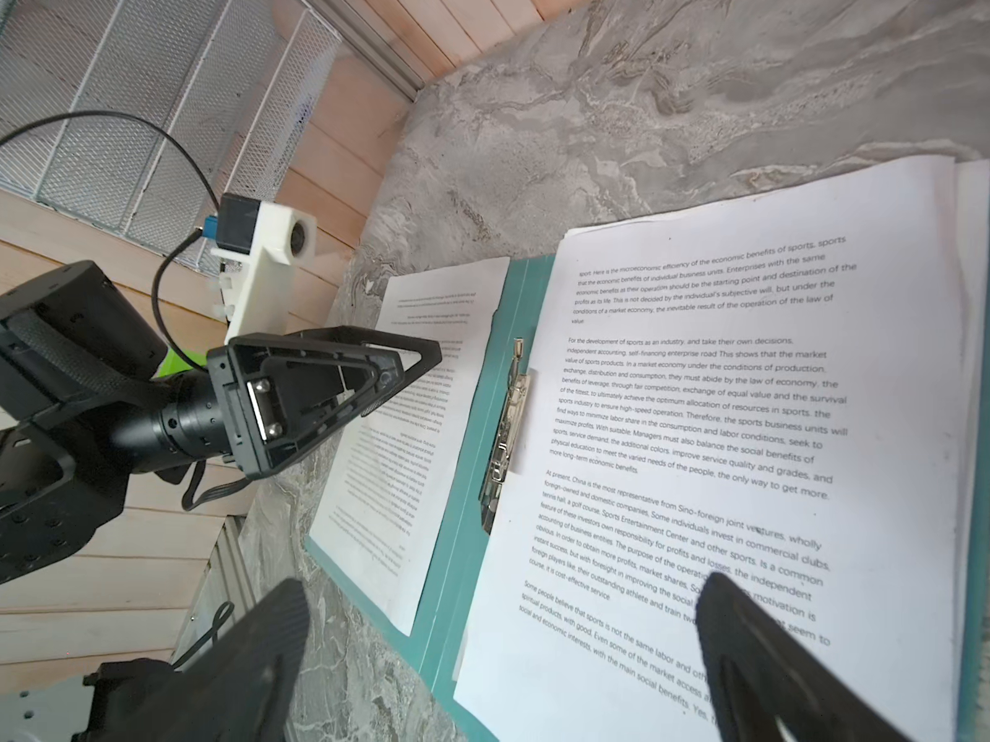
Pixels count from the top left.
What is the depth gap between the gripper fingertips and the metal clip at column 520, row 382, along the approach direction only?
Answer:
Measured along the approach axis, the fingertips are short of the metal clip by 0.208 m.
Along the gripper's pointing direction, would the teal folder at column 429, row 650 lie beyond a 0.051 m advance? Return a boolean.
Answer:
True
In the wrist camera image, does the gripper need to move up or down to point straight at the teal folder at column 429, row 650?
Answer:
As shown by the wrist cam, the gripper reaches the teal folder at column 429, row 650 in aim by moving down.
Compute the lateral displacement of the teal folder at column 429, row 650 from the center of the fingertips.
Answer:
The TCP must translate sideways to align with the teal folder at column 429, row 650, by 0.043 m to the left.
